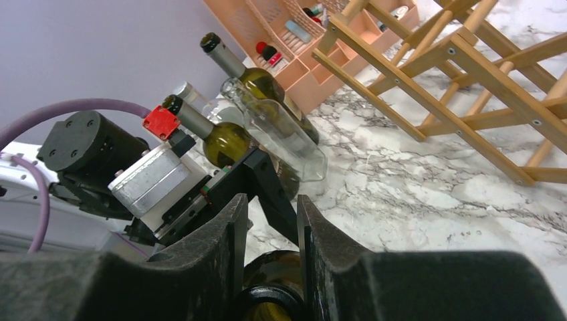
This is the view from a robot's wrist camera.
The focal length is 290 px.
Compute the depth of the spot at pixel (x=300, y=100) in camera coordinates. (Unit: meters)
approx. 0.607 meters

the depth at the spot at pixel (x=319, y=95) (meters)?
approx. 0.616 meters

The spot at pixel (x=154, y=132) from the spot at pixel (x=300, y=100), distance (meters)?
approx. 0.446 meters

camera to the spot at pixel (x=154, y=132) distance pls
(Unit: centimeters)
approx. 19.1 centimeters

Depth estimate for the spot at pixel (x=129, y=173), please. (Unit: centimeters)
approx. 17.7 centimeters

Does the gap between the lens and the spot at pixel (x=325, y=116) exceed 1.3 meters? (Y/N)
N

